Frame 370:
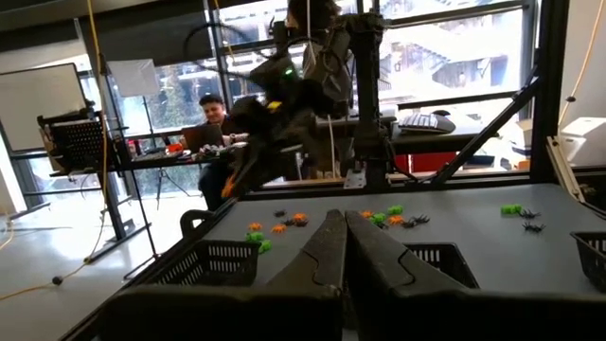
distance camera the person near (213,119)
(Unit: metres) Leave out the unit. 2.68
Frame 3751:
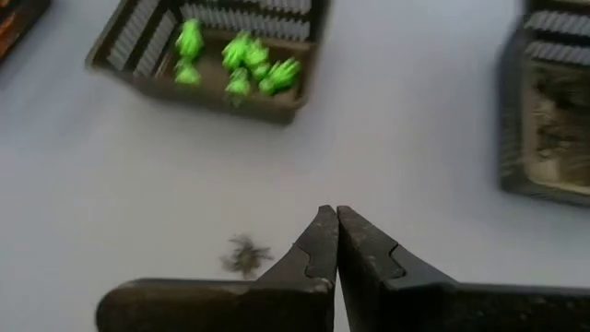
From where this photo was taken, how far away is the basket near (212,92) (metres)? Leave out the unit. 0.21
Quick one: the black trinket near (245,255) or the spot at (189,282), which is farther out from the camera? black trinket near (245,255)
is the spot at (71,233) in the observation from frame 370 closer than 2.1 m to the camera nope
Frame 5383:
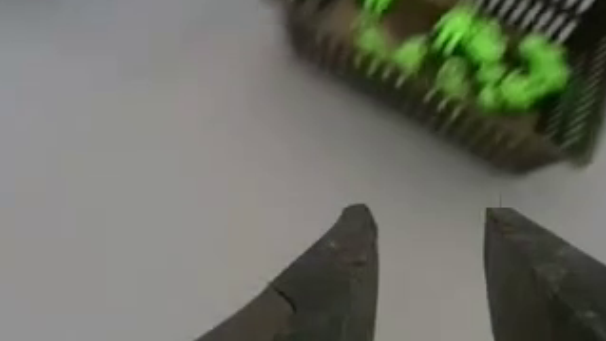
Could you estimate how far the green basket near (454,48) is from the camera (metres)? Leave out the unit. 0.32
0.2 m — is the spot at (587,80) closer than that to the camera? nope
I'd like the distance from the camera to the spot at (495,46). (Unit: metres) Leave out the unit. 0.31
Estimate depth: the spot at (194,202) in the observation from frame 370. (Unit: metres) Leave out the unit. 3.48
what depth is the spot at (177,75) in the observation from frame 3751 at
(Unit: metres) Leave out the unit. 0.26
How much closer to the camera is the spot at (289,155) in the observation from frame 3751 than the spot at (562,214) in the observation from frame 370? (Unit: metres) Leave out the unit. 0.31
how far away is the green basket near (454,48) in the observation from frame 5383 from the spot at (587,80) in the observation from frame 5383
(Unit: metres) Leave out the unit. 0.07
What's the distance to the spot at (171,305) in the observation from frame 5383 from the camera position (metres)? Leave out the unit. 0.26
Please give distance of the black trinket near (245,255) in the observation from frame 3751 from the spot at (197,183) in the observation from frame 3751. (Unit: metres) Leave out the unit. 0.07
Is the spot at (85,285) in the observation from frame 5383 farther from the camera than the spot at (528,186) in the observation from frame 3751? yep
